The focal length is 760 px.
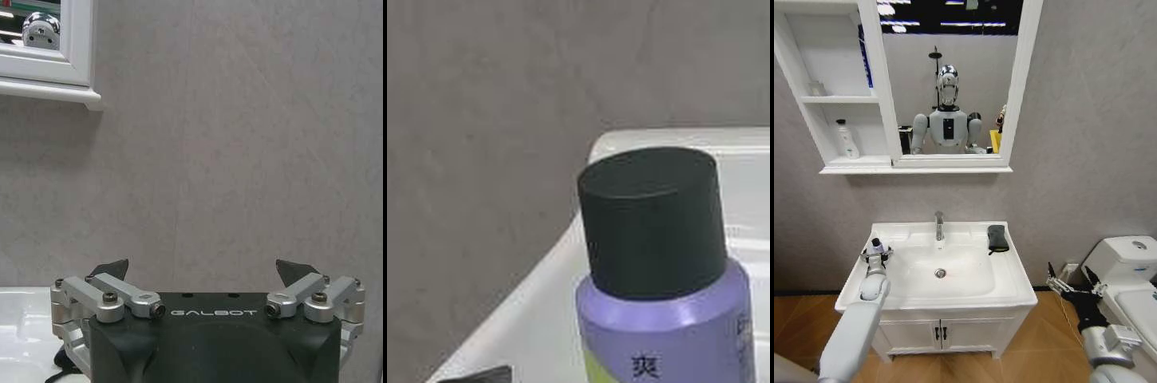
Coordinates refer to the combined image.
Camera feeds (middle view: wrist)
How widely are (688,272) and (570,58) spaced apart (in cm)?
22.8

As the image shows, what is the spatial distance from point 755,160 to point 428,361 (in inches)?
11.24

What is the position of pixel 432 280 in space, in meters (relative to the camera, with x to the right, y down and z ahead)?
(-0.090, 0.056, 0.485)

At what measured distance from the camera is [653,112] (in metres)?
0.375

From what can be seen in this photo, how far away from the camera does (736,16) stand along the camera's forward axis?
0.338m

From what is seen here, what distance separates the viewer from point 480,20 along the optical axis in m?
0.394

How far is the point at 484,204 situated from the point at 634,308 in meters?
0.278

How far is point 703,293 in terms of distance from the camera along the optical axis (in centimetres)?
17.5

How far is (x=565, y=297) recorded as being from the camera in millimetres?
299

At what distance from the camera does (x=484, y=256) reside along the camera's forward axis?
1.508 ft

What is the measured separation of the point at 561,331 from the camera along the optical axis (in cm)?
28.7

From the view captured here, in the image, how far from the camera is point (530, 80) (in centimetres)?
39.6

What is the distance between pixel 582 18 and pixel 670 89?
0.180 ft

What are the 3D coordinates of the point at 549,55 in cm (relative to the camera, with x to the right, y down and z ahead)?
(-1.4, -6.9, 38.5)

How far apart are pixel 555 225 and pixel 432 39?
0.120 metres

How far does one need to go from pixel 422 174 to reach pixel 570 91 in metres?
0.115

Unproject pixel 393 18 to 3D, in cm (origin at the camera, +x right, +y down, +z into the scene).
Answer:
(-9.7, -9.2, 41.5)

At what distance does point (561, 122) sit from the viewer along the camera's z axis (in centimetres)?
39.9
